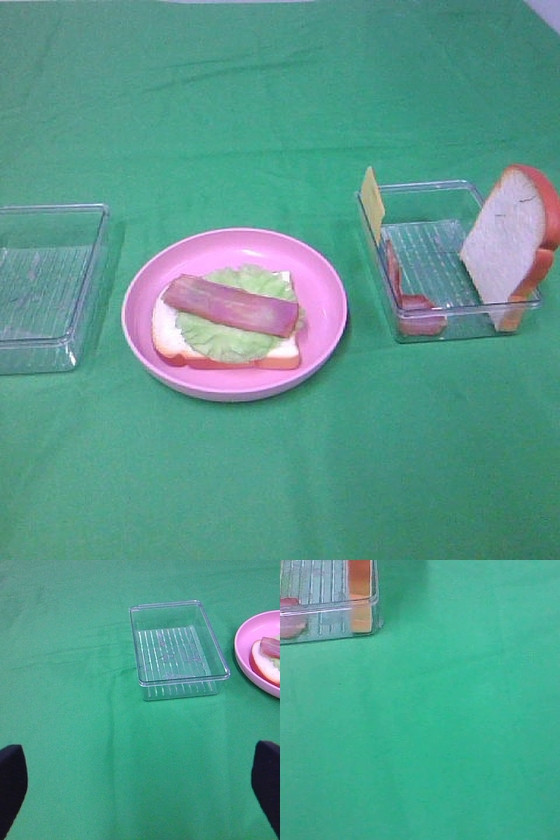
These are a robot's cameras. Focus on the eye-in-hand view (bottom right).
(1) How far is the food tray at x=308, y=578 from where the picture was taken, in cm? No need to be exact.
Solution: Looks like 48 centimeters.
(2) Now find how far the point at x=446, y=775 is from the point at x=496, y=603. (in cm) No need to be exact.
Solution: roughly 18 centimeters
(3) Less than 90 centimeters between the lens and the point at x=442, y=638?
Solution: yes
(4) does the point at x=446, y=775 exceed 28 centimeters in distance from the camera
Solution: yes
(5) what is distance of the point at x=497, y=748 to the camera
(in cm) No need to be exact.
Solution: Roughly 36 centimeters.
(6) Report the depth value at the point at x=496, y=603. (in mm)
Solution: It's about 443 millimeters away.
